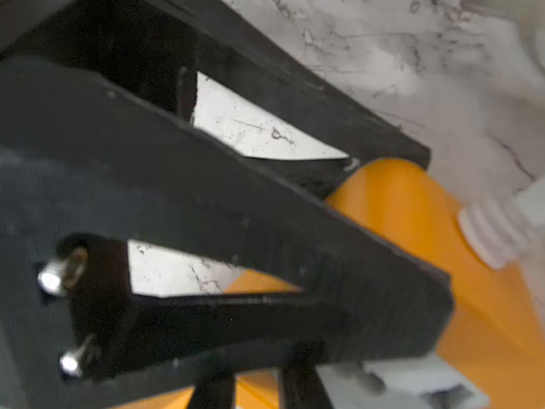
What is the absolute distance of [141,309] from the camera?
8.8cm

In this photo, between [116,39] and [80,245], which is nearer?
[80,245]

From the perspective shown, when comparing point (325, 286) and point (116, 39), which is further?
point (116, 39)

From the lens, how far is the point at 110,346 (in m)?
0.08

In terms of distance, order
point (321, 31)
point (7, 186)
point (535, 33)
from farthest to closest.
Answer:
1. point (321, 31)
2. point (535, 33)
3. point (7, 186)

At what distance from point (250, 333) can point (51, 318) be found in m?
0.03

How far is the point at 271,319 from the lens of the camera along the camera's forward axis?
0.08 metres

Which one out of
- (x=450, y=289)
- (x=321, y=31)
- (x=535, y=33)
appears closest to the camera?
(x=450, y=289)

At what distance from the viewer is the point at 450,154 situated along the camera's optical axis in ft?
0.41

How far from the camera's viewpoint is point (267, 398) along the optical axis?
105 millimetres

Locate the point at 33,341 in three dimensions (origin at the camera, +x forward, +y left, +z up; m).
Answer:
(0.071, 0.039, -0.020)

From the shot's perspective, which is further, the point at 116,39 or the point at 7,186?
the point at 116,39

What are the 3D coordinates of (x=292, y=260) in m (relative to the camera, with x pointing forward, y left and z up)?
(0.066, -0.003, -0.007)

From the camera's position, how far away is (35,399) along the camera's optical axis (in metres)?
0.08

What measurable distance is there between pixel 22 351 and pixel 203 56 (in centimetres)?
6.3

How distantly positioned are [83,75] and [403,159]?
73 mm

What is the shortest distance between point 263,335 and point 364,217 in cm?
3.1

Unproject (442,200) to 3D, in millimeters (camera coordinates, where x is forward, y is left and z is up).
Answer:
(100, -38, 2)

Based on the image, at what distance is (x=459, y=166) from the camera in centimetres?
12.4

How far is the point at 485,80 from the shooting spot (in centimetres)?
11.8

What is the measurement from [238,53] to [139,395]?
0.218ft

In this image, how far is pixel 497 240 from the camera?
0.312ft
